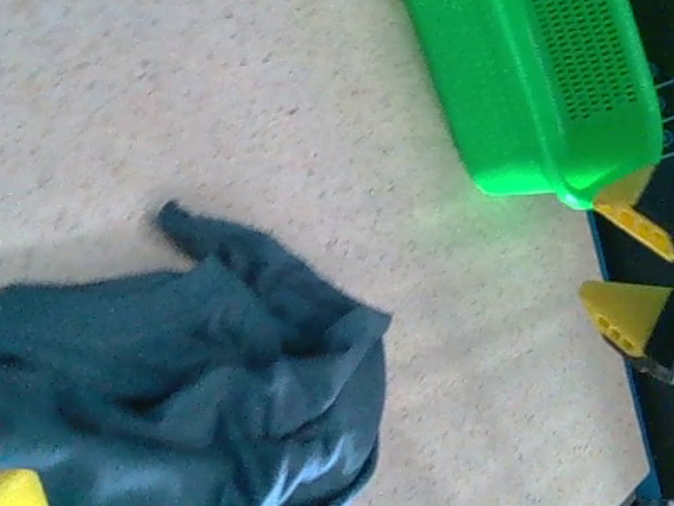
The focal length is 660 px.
camera to the spot at pixel (132, 97) distance pls
[millimeters] Number only. Answer: 379
From the camera's point of view, is the spot at pixel (138, 479) or the spot at pixel (632, 51) farther away? Answer: spot at pixel (632, 51)
Need depth of the spot at pixel (537, 390) from the camera. [millimeters] Number only. Answer: 593
Need the closer of the spot at pixel (317, 356) and the spot at pixel (486, 200) to the camera. Answer: spot at pixel (317, 356)
how far away is the spot at pixel (138, 479) from the spot at pixel (632, 51)
[millimeters] Number only. Answer: 614
